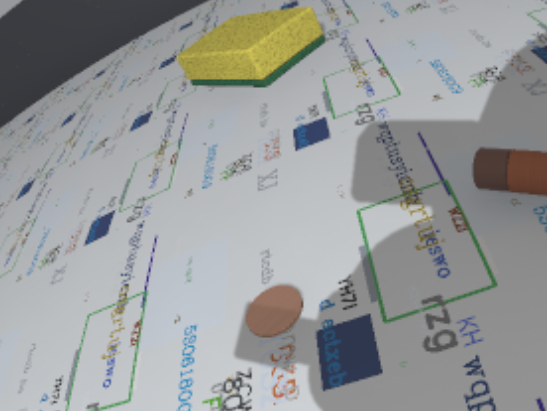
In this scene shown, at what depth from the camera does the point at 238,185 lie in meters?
0.28

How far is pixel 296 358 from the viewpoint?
0.17 m

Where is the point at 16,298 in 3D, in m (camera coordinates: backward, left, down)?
(-0.310, 0.180, 0.057)

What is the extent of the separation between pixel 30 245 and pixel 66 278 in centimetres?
9.5

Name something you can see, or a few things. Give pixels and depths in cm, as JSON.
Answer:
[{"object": "sponge", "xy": [252, 48], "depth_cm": 34.9}, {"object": "coin", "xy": [274, 310], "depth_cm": 18.9}]

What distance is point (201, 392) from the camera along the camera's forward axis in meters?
0.18

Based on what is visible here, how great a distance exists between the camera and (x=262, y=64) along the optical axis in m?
0.36

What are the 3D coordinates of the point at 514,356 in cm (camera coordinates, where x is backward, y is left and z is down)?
(-13.3, -7.3, 4.4)

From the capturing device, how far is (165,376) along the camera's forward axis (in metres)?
0.19

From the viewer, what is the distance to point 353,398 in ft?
0.48

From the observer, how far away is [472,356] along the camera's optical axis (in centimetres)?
13.9

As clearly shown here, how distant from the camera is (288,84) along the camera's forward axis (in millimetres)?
353
